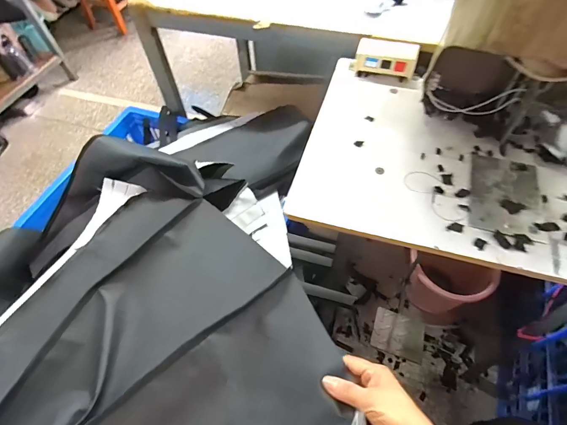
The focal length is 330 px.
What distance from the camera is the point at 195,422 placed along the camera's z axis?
429mm

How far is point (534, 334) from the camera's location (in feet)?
2.202

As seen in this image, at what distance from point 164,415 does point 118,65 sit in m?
1.942

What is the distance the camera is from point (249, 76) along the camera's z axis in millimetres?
1326

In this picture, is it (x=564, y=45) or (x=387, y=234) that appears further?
(x=387, y=234)

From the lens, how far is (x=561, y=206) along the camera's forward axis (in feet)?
1.499

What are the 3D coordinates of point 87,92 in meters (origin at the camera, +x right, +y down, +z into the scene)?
(-1.039, -0.637, 1.749)

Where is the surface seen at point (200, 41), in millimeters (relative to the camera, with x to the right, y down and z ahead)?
(-472, -973, 1882)

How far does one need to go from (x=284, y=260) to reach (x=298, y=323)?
0.269 m

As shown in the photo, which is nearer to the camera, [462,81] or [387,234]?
[387,234]

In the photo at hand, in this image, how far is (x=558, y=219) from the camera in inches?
17.57

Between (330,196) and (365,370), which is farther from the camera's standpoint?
(330,196)

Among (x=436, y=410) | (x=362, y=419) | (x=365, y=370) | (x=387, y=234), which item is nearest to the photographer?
(x=362, y=419)

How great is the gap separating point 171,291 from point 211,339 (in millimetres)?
137

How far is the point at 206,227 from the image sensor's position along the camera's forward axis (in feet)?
1.939

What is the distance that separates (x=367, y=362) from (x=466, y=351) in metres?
0.739

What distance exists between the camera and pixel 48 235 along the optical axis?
0.782 metres

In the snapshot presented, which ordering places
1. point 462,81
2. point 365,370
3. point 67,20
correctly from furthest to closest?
point 67,20, point 462,81, point 365,370

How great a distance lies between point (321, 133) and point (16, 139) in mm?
1677

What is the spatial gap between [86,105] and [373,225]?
1733mm

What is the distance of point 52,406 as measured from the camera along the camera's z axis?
18.94 inches

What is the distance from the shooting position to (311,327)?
0.450 m

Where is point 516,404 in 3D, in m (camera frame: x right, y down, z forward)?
(0.588, 0.486, 0.834)
